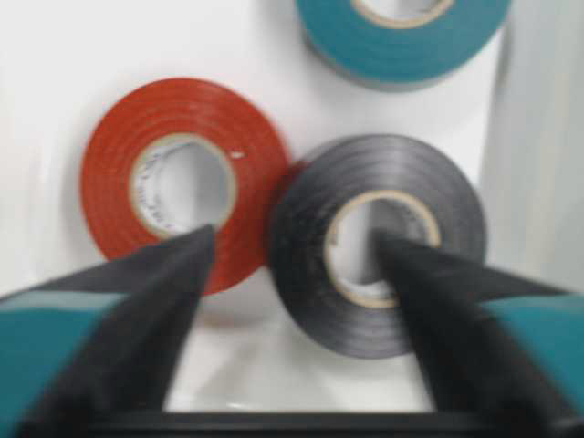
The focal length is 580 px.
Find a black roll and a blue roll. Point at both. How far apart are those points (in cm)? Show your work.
Black roll: at (400, 171), depth ≈ 17.4 cm
Blue roll: at (374, 49), depth ≈ 18.3 cm
Offset across the image ≈ 4.0 cm
Depth offset = 18.3 - 17.4 = 0.9 cm
Straight-line distance = √(offset across the image² + depth offset²) = √(4.0² + 0.9²) = 4.1 cm
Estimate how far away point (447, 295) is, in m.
0.115
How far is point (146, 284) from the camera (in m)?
0.117
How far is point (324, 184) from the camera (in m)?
0.172
